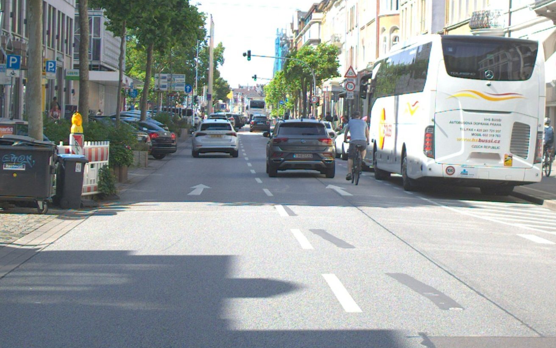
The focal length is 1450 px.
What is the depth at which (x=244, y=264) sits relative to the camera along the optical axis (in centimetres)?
1533

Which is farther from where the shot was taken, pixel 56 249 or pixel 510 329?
pixel 56 249

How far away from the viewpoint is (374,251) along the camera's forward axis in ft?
54.9

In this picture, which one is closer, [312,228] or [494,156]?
[312,228]

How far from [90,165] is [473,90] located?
9.15 metres

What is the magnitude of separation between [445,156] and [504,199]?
1.52 meters

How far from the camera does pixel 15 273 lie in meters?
14.7

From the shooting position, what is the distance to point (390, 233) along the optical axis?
63.3 feet

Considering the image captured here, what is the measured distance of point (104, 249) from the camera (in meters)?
17.0

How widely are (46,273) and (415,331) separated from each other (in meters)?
5.21

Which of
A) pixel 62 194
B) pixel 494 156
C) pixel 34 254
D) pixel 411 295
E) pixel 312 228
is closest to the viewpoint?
pixel 411 295

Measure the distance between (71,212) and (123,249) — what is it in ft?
21.2

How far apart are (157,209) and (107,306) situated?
40.8 ft

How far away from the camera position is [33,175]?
2341 centimetres

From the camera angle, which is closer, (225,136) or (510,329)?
(510,329)

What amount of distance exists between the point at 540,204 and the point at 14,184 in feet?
36.4

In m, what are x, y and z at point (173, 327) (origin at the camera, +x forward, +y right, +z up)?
(10.63, -0.77, -1.12)

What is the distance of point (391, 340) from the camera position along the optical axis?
9.98 metres

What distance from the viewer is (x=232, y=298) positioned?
1242cm

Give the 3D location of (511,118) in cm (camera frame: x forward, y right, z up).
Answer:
(3042, 488, 115)

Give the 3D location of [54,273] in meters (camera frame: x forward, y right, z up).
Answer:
(14.58, -2.25, -0.99)

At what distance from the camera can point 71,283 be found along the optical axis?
13730mm

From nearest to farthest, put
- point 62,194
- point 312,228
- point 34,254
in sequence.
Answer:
point 34,254
point 312,228
point 62,194
